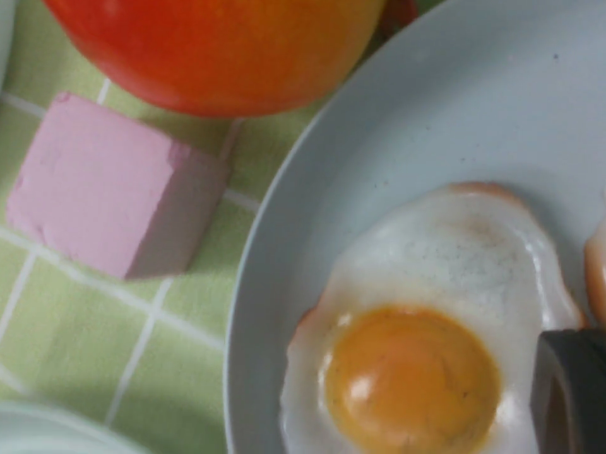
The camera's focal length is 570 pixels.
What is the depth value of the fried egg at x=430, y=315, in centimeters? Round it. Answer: Close to 13 cm.
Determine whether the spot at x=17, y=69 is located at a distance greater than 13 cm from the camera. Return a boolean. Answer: true
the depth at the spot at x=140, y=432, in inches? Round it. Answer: Looks like 6 in.
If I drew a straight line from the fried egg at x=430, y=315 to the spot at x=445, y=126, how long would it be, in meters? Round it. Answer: approx 0.05 m
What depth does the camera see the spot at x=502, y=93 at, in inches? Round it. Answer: Maybe 5 in.
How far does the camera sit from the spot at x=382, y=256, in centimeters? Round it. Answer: Roughly 13 cm.
